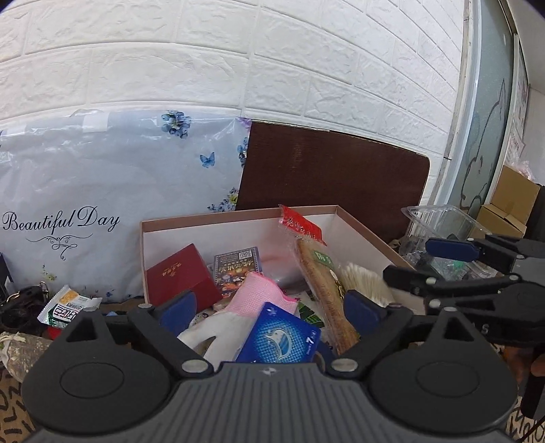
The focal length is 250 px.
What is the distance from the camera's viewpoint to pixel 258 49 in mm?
271

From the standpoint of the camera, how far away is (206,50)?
0.798 ft

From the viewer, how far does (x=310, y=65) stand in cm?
31.6

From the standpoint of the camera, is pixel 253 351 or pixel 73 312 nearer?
pixel 253 351

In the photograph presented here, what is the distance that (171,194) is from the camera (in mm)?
285

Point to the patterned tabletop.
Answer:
[10, 402]

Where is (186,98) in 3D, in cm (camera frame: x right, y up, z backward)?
(-9.9, 16.0, -26.6)

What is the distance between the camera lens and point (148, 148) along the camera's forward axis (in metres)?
0.245

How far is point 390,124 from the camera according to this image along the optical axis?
457 millimetres

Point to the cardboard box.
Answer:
(359,227)

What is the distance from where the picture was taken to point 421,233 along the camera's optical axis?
423 millimetres

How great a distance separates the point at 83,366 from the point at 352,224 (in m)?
0.377

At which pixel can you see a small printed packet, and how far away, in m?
[235,269], 0.294 m

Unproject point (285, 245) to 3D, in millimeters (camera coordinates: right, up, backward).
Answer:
(23, -19, -343)

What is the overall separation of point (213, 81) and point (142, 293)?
0.307m

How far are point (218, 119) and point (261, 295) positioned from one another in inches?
7.92

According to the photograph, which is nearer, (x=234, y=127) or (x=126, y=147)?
(x=126, y=147)

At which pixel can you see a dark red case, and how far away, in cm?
[182, 276], 24.3 cm

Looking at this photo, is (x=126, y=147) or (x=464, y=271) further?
(x=464, y=271)

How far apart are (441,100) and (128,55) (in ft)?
2.403

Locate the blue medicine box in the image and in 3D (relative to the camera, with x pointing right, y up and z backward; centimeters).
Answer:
(279, 337), at (0.9, -8.3, -18.6)

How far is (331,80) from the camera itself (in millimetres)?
345
